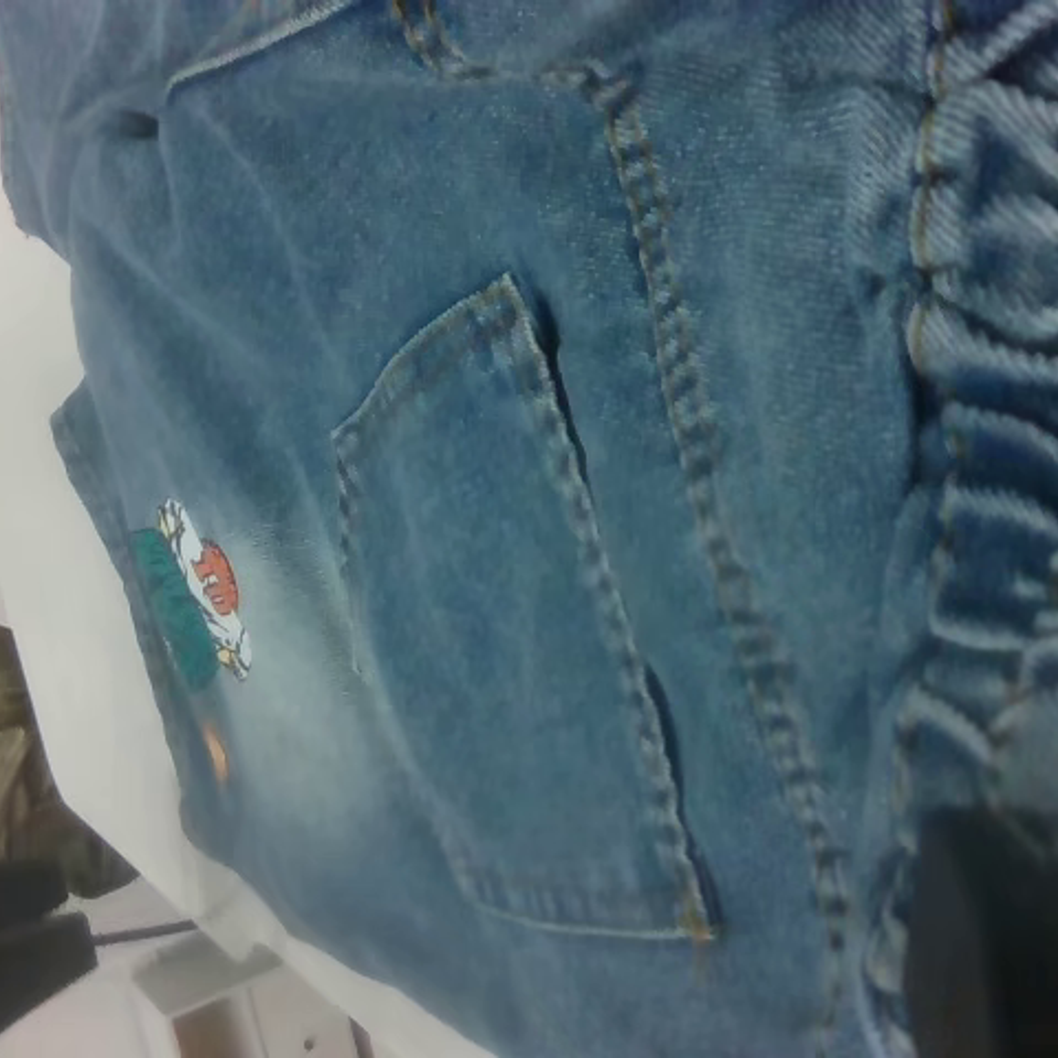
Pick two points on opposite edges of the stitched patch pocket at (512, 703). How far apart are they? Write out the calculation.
True size: about 12.1 cm
Endpoints: (400, 352), (586, 931)
Size in pixels = sqrt((586 - 400)^2 + (931 - 352)^2) = 608 px
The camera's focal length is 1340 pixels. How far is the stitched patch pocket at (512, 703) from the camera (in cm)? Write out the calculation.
Depth = focal length * true size / size in pixels = 1340 * 12.1 / 608 = 26.7 cm
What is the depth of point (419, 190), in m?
0.233
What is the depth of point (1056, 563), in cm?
13.2
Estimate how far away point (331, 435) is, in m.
0.304
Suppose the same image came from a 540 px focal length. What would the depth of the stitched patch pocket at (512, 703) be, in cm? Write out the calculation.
Depth = focal length * true size / size in pixels = 540 * 12.1 / 608 = 10.7 cm
